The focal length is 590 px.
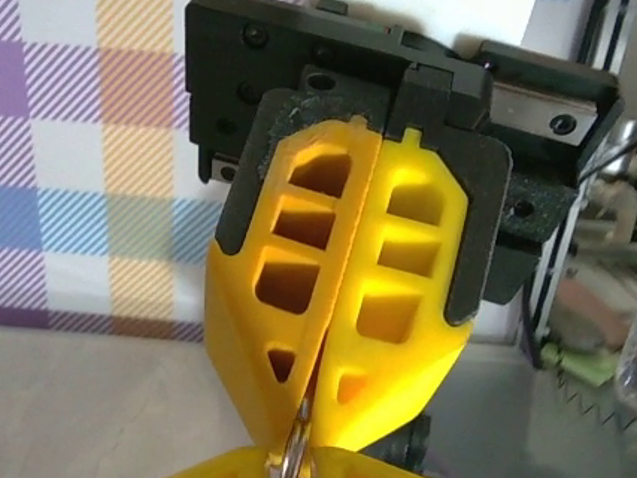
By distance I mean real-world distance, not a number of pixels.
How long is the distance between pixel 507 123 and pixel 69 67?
0.65 meters

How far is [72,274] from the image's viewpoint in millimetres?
773

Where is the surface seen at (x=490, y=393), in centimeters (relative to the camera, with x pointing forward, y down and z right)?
(69.0, 18.1, 20.0)

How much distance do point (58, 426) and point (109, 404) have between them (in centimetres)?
5.6

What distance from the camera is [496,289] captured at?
0.551 ft

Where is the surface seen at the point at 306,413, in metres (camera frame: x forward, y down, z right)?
(0.098, 0.029, -0.002)

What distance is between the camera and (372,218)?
0.360 feet

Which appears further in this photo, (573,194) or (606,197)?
(606,197)

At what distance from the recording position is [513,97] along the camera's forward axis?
13.8cm

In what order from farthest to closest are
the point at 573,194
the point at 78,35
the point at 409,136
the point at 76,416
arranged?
the point at 78,35
the point at 76,416
the point at 573,194
the point at 409,136

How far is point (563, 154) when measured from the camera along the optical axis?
0.481ft

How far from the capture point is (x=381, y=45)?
12.8 centimetres

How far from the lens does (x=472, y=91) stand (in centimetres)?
12.2

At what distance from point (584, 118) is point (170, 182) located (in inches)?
25.28

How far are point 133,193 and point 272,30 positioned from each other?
645 millimetres

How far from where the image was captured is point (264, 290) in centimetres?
10.8

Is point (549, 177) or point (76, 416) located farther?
point (76, 416)

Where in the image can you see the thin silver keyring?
[300,426]
